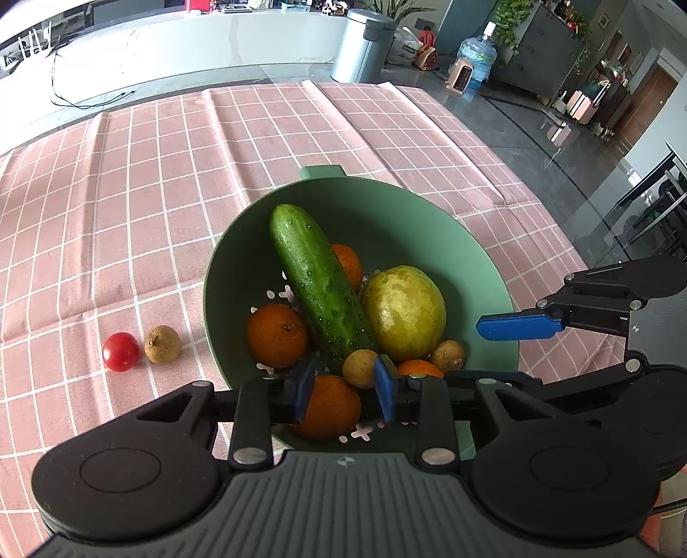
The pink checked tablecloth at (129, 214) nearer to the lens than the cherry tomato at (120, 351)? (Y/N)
N.
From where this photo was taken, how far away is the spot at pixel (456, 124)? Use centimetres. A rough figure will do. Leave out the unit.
51
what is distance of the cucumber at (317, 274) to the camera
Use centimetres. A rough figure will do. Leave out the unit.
19
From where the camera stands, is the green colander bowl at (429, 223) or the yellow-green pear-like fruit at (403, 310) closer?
yellow-green pear-like fruit
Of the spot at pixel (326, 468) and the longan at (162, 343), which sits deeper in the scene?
longan at (162, 343)
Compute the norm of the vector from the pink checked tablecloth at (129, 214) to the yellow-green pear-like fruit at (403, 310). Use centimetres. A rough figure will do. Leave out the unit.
26
